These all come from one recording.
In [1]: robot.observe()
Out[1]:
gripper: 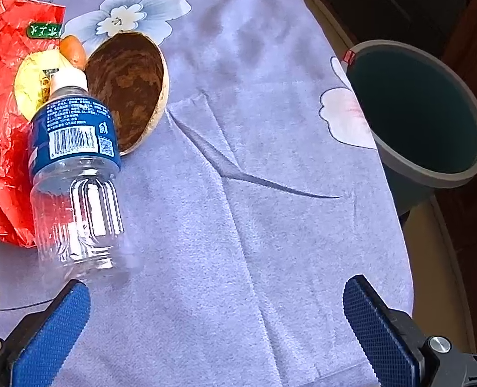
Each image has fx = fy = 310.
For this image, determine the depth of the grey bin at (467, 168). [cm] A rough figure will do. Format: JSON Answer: {"result_cm": 31}
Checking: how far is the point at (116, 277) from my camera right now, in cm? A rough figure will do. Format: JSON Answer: {"result_cm": 19}
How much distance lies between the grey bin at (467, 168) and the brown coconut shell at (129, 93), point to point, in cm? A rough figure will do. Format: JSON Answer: {"result_cm": 39}
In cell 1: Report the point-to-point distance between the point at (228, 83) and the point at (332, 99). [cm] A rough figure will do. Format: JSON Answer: {"result_cm": 9}
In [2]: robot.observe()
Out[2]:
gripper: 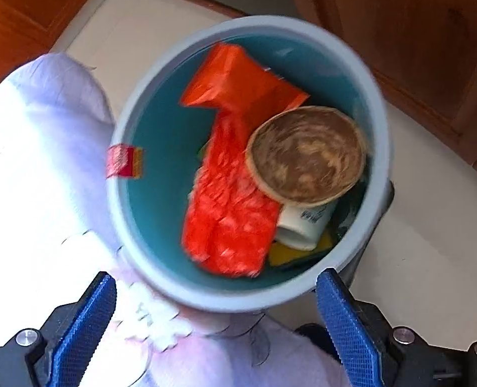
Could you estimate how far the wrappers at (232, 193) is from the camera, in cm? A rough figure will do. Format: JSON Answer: {"result_cm": 28}
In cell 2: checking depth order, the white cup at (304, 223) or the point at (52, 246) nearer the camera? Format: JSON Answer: {"result": "point at (52, 246)"}
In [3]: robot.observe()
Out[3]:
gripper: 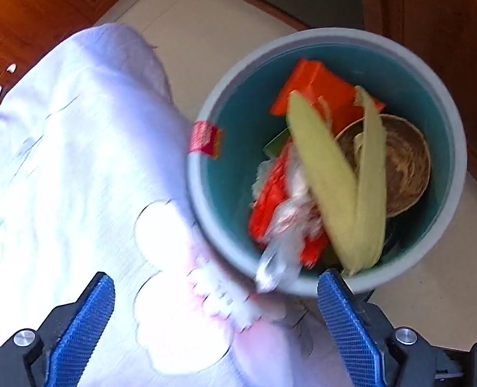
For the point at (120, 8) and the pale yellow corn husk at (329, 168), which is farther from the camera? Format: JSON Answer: {"result": "point at (120, 8)"}
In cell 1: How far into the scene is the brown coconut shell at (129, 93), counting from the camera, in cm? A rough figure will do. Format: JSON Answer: {"result_cm": 25}
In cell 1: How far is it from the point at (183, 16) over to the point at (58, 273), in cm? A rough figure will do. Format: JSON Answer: {"result_cm": 30}
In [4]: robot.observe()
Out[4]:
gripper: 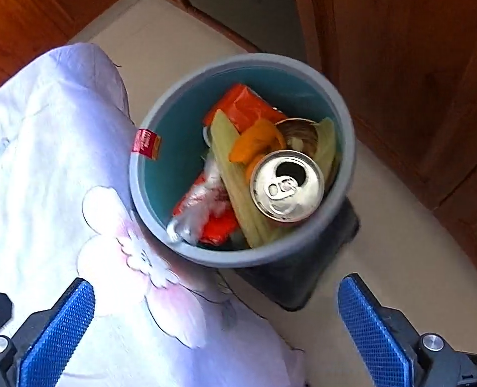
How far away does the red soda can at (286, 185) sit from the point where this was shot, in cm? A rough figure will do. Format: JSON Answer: {"result_cm": 22}
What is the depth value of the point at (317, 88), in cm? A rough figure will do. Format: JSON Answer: {"result_cm": 29}
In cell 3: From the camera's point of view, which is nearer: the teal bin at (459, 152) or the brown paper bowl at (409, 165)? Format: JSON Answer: {"result": "teal bin"}
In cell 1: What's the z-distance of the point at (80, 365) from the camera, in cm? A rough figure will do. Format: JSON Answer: {"result_cm": 17}
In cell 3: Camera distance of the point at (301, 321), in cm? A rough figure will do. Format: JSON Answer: {"result_cm": 30}
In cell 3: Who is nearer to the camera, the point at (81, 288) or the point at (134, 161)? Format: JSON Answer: {"result": "point at (81, 288)"}
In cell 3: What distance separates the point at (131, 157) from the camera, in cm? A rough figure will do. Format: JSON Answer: {"result_cm": 24}
